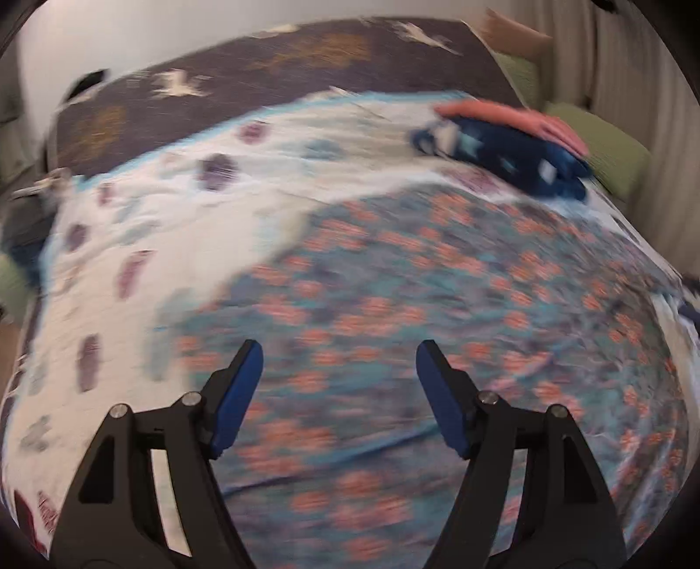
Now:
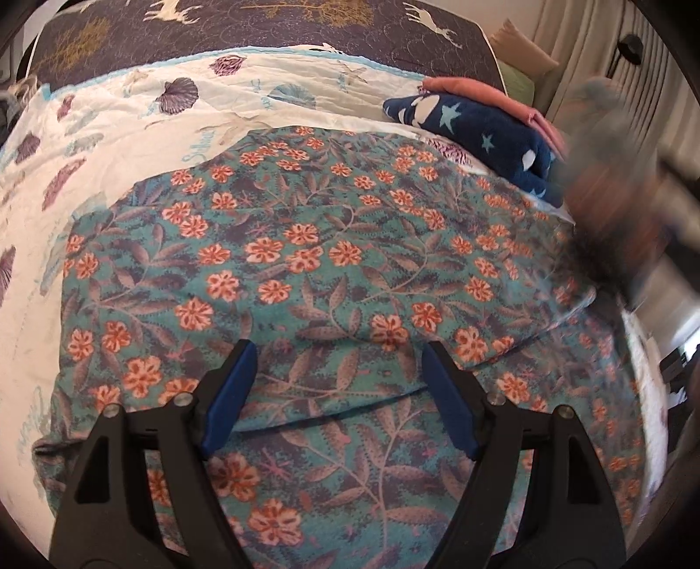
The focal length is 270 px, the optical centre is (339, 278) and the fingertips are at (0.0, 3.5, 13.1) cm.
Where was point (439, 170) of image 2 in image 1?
[472, 211]
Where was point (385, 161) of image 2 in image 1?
[426, 217]
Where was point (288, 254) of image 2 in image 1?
[370, 325]
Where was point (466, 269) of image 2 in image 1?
[504, 305]
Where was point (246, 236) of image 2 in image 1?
[335, 316]
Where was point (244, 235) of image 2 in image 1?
[334, 316]
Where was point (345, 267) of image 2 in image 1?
[414, 327]
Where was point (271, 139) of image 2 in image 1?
[325, 218]
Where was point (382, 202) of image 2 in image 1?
[430, 261]
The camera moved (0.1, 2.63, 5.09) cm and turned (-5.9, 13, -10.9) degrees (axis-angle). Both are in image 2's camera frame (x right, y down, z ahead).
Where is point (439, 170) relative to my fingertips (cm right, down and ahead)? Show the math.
Match in image 1: (472, 211)
Lens distortion: too large to triangulate
Estimated depth ≈ 23.4 cm
Right of the camera ≈ 9.7 cm
Down from the camera ≈ -10.5 cm
Offset = (right, down, depth) - fingertips = (9.7, -10.5, 23.4) - (0.0, 3.5, 13.1) = (9.7, -14.0, 10.3) cm
Between the fingers? no
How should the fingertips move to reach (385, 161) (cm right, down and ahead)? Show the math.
Match in image 1: (426, 217)
Lens distortion: too large to triangulate
Estimated depth ≈ 22.9 cm
Right of the camera ≈ 4.2 cm
Down from the camera ≈ -10.8 cm
Offset = (right, down, depth) - fingertips = (4.2, -10.8, 22.9) - (0.0, 3.5, 13.1) = (4.2, -14.3, 9.8) cm
Between the fingers? no
